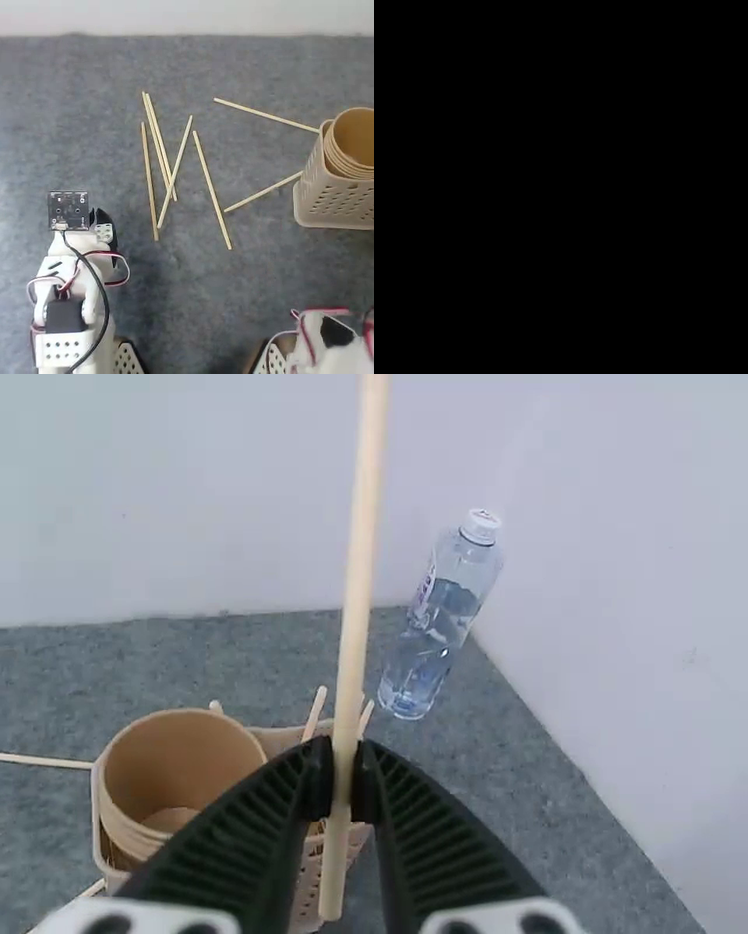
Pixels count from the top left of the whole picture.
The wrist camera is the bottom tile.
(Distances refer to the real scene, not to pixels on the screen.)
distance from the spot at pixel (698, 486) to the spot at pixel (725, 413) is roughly 59 millimeters
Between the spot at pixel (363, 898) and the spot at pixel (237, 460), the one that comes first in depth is the spot at pixel (363, 898).
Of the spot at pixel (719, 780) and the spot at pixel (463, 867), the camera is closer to the spot at pixel (463, 867).
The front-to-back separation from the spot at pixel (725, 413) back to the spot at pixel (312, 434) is 93 millimeters.
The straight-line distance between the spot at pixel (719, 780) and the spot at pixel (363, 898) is 329 millimeters.
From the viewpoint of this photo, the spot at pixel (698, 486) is 458 millimeters away.
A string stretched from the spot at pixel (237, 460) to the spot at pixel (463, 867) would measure 501 millimeters.
